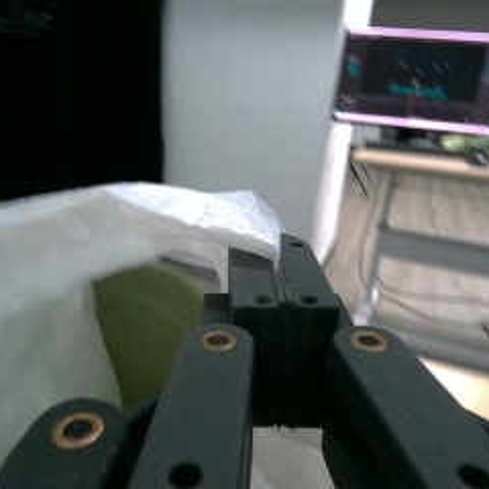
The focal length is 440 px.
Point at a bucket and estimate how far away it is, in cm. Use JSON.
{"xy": [147, 298], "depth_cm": 31.0}
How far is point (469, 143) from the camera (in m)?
1.63
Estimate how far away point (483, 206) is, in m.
3.92
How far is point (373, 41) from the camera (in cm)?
166.4
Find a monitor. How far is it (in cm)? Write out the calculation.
Pixel: (420, 76)
Edges: (420, 129), (428, 32)
Size in the image = √((428 − 420)² + (129 − 32)²) = 97 px
True size ≈ 34.9 cm
Distance from the camera = focal length × true size / size in the image = 440 × 34.9 / 97 = 158.3 cm
